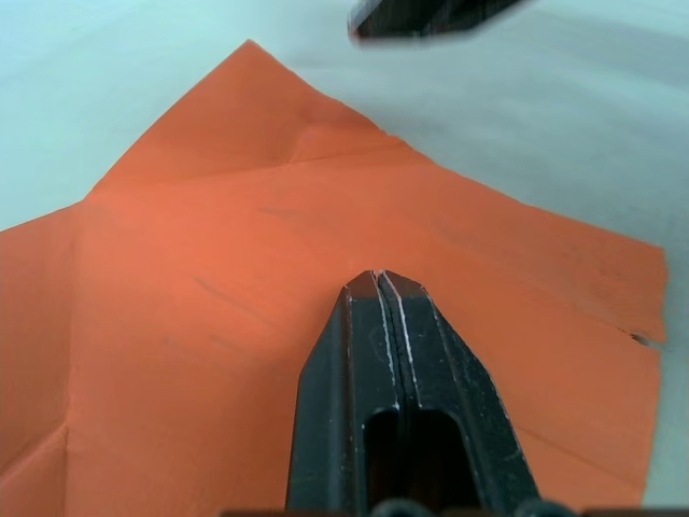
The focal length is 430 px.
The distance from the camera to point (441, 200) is 12 cm.
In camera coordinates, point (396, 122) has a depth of 15 cm.
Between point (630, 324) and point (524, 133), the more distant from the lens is point (524, 133).
